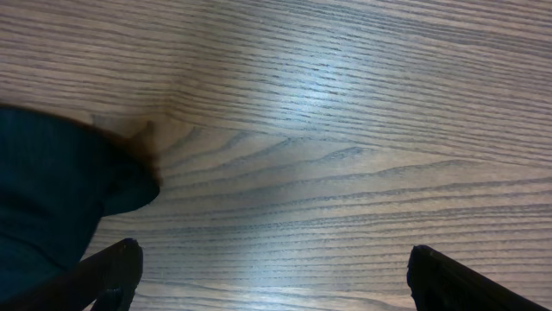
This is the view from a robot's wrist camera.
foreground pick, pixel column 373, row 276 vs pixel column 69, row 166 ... Pixel column 69, row 166
